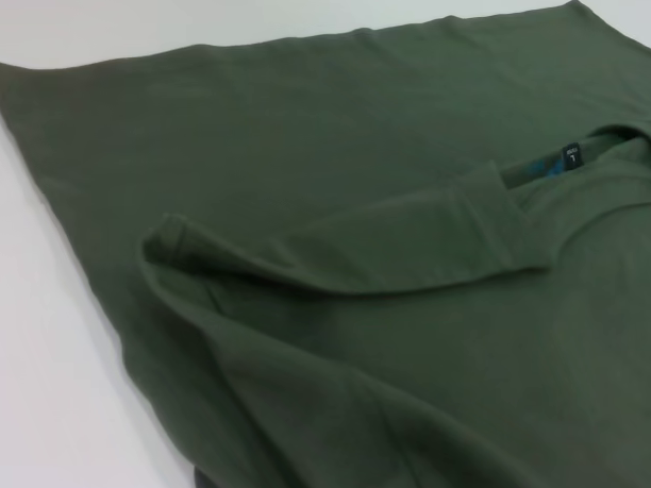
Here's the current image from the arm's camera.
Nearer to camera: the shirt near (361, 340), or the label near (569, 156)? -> the shirt
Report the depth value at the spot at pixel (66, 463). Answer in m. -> 0.222 m
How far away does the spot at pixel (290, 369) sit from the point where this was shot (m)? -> 0.255 m
